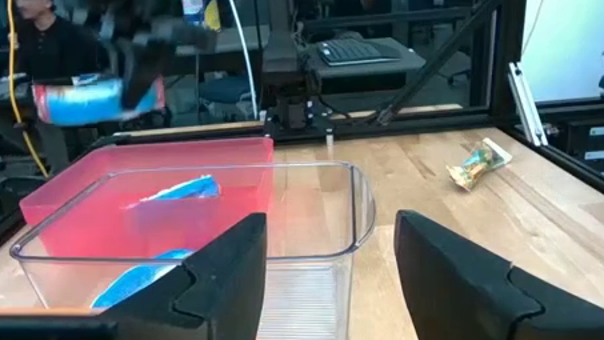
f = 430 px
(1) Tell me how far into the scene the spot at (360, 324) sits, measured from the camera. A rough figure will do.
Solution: Around 349 millimeters
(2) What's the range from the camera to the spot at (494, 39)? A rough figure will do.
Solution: Around 739 millimeters
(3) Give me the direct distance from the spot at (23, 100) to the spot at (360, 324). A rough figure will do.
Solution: Around 1930 millimeters
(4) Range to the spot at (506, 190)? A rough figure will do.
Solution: Around 554 millimeters
